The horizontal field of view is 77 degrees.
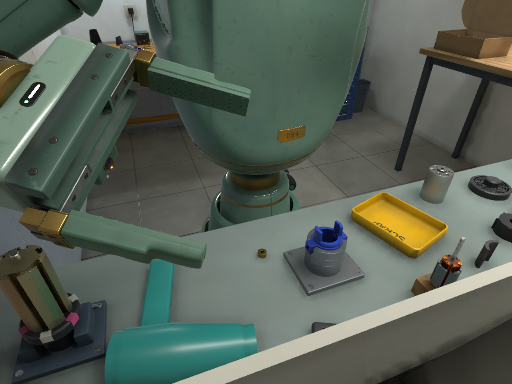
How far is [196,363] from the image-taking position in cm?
33.2

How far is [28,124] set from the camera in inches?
6.84

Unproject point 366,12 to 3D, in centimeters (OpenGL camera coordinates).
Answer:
(20.2, 32.7, -58.3)

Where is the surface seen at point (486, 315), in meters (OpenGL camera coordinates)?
(0.107, -0.058, -0.149)

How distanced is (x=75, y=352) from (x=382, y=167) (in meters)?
2.214

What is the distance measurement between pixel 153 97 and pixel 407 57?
212.7 centimetres

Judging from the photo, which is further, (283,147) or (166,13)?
(283,147)

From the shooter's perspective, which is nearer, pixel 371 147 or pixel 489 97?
pixel 489 97

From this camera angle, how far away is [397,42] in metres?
2.708

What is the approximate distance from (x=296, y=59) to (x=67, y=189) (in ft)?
1.438

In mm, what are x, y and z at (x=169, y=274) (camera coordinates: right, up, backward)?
(-119, -113, -440)

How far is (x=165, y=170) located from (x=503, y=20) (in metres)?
2.092

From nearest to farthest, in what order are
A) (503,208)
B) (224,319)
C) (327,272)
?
(224,319)
(327,272)
(503,208)

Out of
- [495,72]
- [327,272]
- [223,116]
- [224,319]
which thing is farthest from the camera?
[495,72]

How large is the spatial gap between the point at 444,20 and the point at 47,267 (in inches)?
110.83

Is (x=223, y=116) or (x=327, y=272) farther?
(x=223, y=116)

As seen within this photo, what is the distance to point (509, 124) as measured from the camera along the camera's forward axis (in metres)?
2.007

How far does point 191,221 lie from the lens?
5.777 ft

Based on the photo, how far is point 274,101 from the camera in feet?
1.795

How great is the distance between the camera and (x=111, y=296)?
42.5 cm

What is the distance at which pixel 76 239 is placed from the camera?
167mm

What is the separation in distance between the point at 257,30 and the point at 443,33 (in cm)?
170.5

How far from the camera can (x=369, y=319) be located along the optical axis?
7.0 cm
